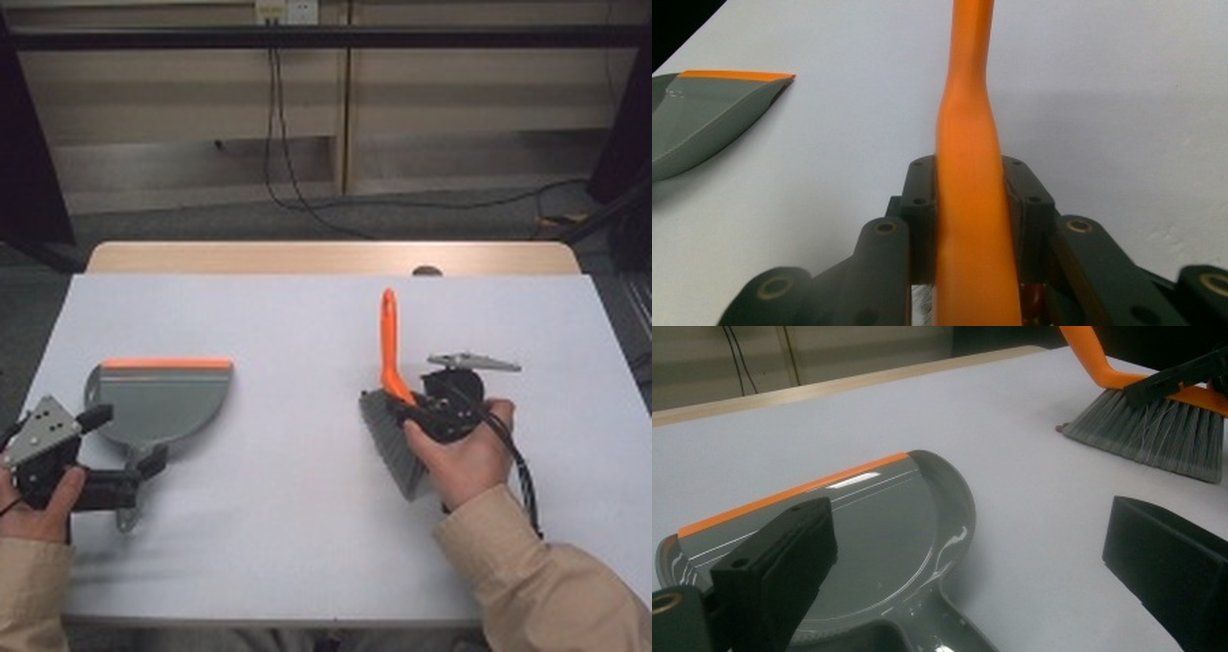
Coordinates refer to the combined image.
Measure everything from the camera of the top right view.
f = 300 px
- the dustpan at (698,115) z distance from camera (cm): 28.2
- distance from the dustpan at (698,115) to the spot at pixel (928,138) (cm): 24.5
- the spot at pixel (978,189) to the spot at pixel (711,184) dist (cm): 24.2
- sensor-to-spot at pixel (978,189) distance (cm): 7.3
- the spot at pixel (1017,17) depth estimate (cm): 22.7
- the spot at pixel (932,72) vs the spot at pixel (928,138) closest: spot at pixel (928,138)
